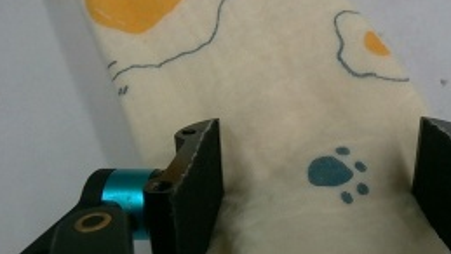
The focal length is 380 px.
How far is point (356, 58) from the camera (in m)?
0.103
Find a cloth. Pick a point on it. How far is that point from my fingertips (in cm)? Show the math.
Where the fingertips would meet: at (309, 155), depth ~ 11.2 cm
Cloth: at (237, 42), depth ~ 10.6 cm
Ahead = object depth - fingertip depth = 10.6 - 11.2 = -0.6 cm
Right of the fingertips ~ -2.1 cm
Down from the fingertips ~ -3.2 cm
Total distance = sqrt(ahead**2 + right**2 + down**2) = sqrt((-0.6)**2 + (-2.1)**2 + (-3.2)**2) = 3.9 cm
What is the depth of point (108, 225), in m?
0.060
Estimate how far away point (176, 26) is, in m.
0.108
